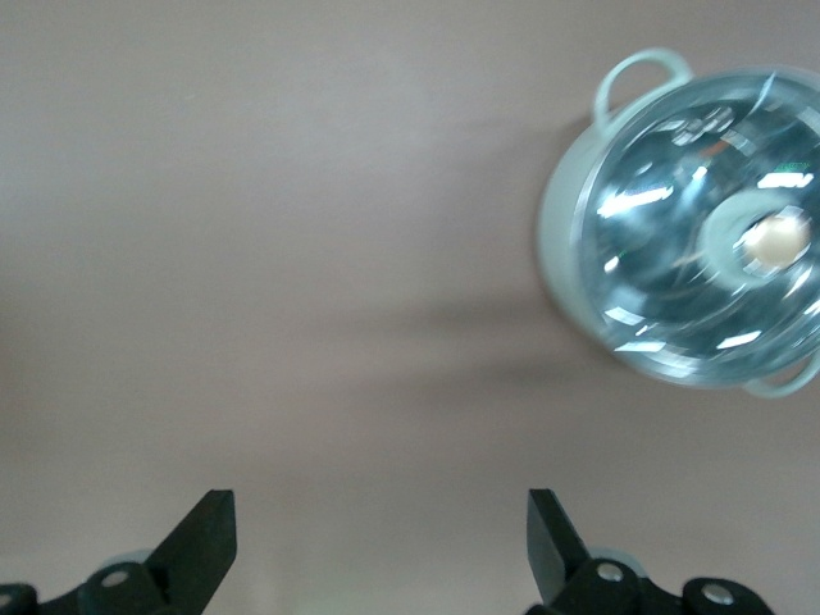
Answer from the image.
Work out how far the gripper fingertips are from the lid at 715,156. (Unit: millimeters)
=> 379 mm
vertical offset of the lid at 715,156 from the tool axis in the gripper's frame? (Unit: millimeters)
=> 164 mm up
